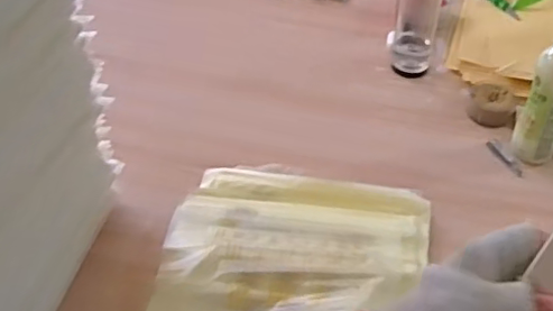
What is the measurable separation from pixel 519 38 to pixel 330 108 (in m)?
0.358

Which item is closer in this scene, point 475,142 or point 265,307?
point 265,307

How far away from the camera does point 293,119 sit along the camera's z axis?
43.25 inches

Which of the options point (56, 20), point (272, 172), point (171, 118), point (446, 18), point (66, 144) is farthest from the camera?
point (446, 18)

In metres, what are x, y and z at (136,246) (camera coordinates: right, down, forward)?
(-0.169, 0.110, 0.826)

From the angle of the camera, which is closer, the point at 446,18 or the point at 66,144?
the point at 66,144

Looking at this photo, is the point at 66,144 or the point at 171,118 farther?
the point at 171,118

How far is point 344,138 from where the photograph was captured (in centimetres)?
106.2

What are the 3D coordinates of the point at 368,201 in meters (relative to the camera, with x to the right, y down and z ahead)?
(0.122, 0.061, 0.861)

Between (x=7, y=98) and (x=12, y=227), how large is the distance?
0.126m

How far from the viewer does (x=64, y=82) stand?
66.6 cm

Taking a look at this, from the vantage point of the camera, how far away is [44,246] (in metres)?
0.690

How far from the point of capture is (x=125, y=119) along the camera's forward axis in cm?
104.4

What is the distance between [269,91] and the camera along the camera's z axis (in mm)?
1135

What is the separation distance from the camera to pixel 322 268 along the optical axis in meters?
0.740

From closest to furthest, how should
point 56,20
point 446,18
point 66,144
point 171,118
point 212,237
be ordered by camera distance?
point 56,20 < point 66,144 < point 212,237 < point 171,118 < point 446,18

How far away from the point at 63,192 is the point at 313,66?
22.15 inches

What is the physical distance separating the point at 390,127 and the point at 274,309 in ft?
1.434

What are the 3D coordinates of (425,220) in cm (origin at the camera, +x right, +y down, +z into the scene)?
(19.2, 8.4, 82.7)

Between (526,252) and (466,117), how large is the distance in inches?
24.59

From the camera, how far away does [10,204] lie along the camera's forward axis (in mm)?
619

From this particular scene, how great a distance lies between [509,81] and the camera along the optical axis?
1.023 metres

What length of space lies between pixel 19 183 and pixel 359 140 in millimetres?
567
